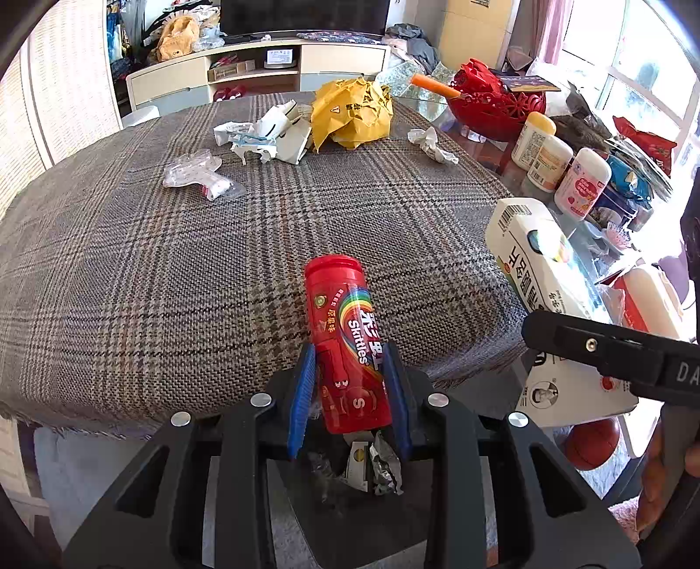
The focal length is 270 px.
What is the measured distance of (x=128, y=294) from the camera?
0.482 ft

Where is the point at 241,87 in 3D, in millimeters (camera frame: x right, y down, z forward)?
(-650, -1156, 1197)

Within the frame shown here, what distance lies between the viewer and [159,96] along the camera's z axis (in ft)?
2.977

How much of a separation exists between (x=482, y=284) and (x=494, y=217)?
0.051 meters

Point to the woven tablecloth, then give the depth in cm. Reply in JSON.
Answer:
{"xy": [153, 271], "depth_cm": 16.2}

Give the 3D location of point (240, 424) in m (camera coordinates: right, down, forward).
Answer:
(-0.031, 0.040, 0.064)

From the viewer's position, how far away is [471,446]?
55 mm

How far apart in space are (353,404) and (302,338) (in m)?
0.056

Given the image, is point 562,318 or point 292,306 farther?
point 292,306

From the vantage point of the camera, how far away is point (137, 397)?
11.0 cm

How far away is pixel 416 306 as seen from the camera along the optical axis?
0.559 ft

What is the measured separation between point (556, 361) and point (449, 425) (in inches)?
2.79

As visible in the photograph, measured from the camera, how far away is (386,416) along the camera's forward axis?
0.341ft

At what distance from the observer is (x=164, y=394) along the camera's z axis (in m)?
0.116

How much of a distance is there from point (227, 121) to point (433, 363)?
1.364 feet

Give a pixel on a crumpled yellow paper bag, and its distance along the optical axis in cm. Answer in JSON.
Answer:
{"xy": [352, 113], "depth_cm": 23.3}

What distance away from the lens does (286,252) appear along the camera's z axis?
18.5 centimetres

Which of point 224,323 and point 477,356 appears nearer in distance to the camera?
point 224,323

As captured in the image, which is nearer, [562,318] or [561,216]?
[562,318]
